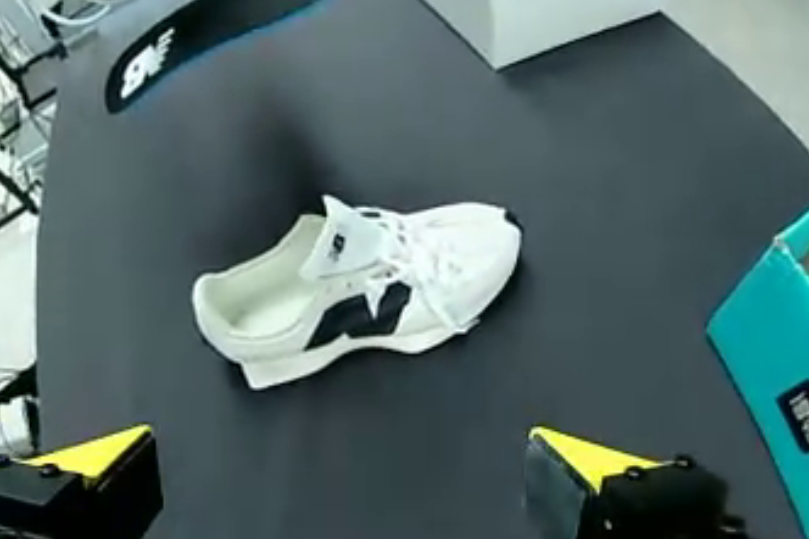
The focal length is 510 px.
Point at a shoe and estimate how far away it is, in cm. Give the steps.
Position in the image: (359, 279)
Endpoints: (195, 317), (520, 240)
Size in the image = sqrt((520 - 195)**2 + (317 - 240)**2) = 334 px
Real size ~ 28.1 cm
Depth = focal length * real size / size in the image = 510 * 28.1 / 334 = 42.9 cm
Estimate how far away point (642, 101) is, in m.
0.527
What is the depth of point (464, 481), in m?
0.380
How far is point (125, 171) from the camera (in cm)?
68.3
